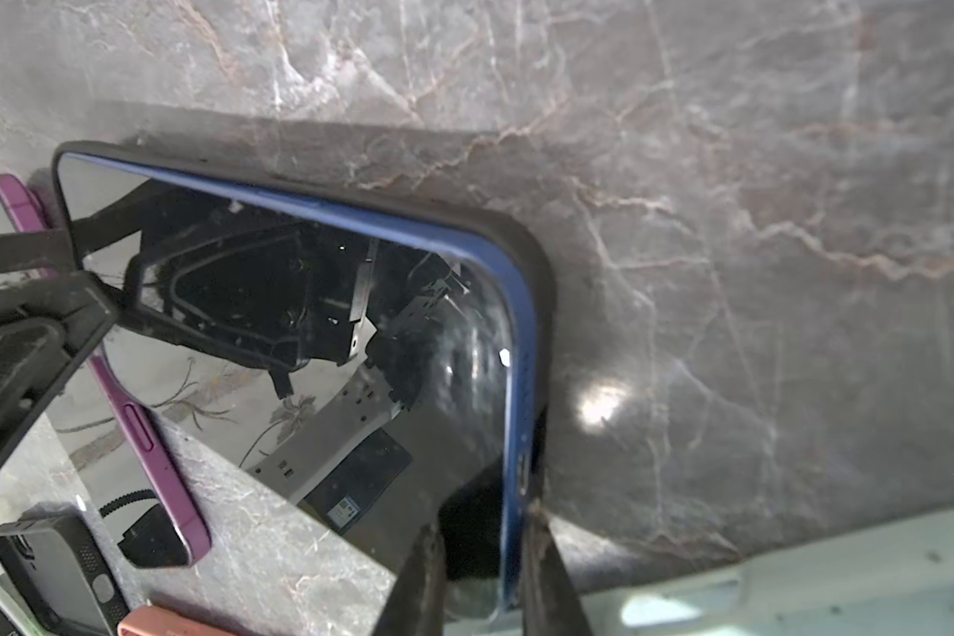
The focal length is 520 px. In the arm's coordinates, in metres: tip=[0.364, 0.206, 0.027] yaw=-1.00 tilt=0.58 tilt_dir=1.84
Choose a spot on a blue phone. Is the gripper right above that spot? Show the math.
Blue phone: at (336, 324)
Spot straight below the gripper: (486, 538)
Gap right in the picture ≈ -0.035 m
Gap up in the picture ≈ 0.033 m
Picture right, in the arm's axes = (cos(yaw), sin(yaw)) = (cos(-1.00), sin(-1.00)) = (0.540, -0.841)
Picture up, in the arm's axes = (-sin(yaw), cos(yaw)) = (0.841, 0.540)
Move = gap right × picture right + gap up × picture up = -0.035 × (0.540, -0.841) + 0.033 × (0.841, 0.540) = (0.009, 0.047) m
New position = tip + move = (0.364, 0.206) + (0.009, 0.047) = (0.373, 0.253) m
Length of the move = √(0.009² + 0.047²) = 0.048 m
Lined up (within 0.02 m)? 0.048 ≥ 0.02, so no
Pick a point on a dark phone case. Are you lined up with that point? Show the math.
Dark phone case: at (46, 550)
Spot straight below the gripper: (486, 538)
Gap right in the picture ≈ -0.281 m
Gap up in the picture ≈ -0.150 m
Picture right, in the arm's axes = (cos(yaw), sin(yaw)) = (cos(-1.00), sin(-1.00)) = (0.540, -0.841)
Picture up, in the arm's axes = (-sin(yaw), cos(yaw)) = (0.841, 0.540)
Move = gap right × picture right + gap up × picture up = -0.281 × (0.540, -0.841) + (-0.150) × (0.841, 0.540) = (-0.278, 0.155) m
New position = tip + move = (0.364, 0.206) + (-0.278, 0.155) = (0.086, 0.361) m
Length of the move = √((-0.278)² + 0.155²) = 0.318 m
Lined up (within 0.02 m)? 0.318 ≥ 0.02, so no
